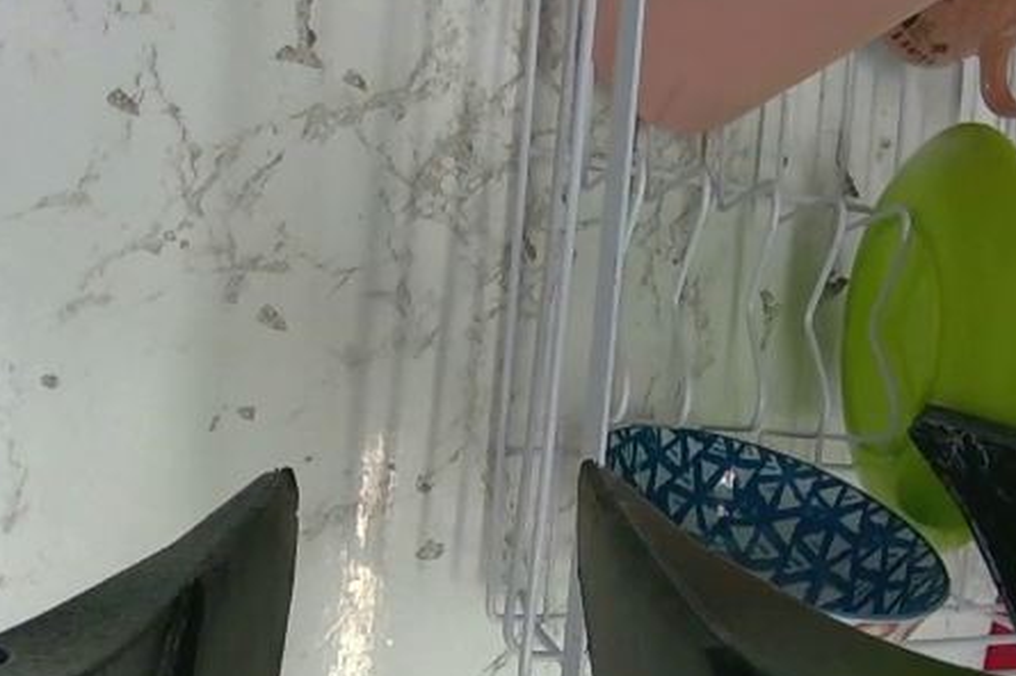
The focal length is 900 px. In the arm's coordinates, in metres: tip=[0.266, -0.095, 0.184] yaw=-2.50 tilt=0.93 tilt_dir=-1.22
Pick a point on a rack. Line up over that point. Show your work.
Rack: at (676, 263)
Going straight down, the gripper lands at: (264, 435)
Gap right in the picture ≈ 0.168 m
Gap up in the picture ≈ 0.065 m
Picture right, in the arm's axes = (cos(yaw), sin(yaw)) = (cos(-2.50), sin(-2.50)) = (-0.801, -0.598)
Picture up, in the arm's axes = (-sin(yaw), cos(yaw)) = (0.598, -0.801)
Move = gap right × picture right + gap up × picture up = 0.168 × (-0.801, -0.598) + 0.065 × (0.598, -0.801) = (-0.096, -0.153) m
Goal = tip + move = (0.266, -0.095) + (-0.096, -0.153) = (0.170, -0.248) m
Distance to move = √((-0.096)² + (-0.153)²) = 0.181 m
Lined up before moving (within 0.02 m)? 0.181 ≥ 0.02, so no
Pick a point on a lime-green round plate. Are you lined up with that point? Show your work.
Lime-green round plate: at (962, 325)
Going straight down, the gripper lands at: (264, 435)
Gap right in the picture ≈ 0.191 m
Gap up in the picture ≈ 0.033 m
Picture right, in the arm's axes = (cos(yaw), sin(yaw)) = (cos(-2.50), sin(-2.50)) = (-0.801, -0.598)
Picture up, in the arm's axes = (-sin(yaw), cos(yaw)) = (0.598, -0.801)
Move = gap right × picture right + gap up × picture up = 0.191 × (-0.801, -0.598) + 0.033 × (0.598, -0.801) = (-0.133, -0.141) m
Goal = tip + move = (0.266, -0.095) + (-0.133, -0.141) = (0.133, -0.236) m
Distance to move = √((-0.133)² + (-0.141)²) = 0.194 m
Lined up (within 0.02 m)? 0.194 ≥ 0.02, so no
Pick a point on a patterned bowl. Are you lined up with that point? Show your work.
Patterned bowl: at (800, 526)
Going straight down, the gripper lands at: (264, 435)
Gap right in the picture ≈ 0.188 m
Gap up in the picture ≈ -0.037 m
Picture right, in the arm's axes = (cos(yaw), sin(yaw)) = (cos(-2.50), sin(-2.50)) = (-0.801, -0.598)
Picture up, in the arm's axes = (-sin(yaw), cos(yaw)) = (0.598, -0.801)
Move = gap right × picture right + gap up × picture up = 0.188 × (-0.801, -0.598) + (-0.037) × (0.598, -0.801) = (-0.173, -0.083) m
Goal = tip + move = (0.266, -0.095) + (-0.173, -0.083) = (0.093, -0.178) m
Distance to move = √((-0.173)² + (-0.083)²) = 0.192 m
Lined up (within 0.02 m)? 0.192 ≥ 0.02, so no
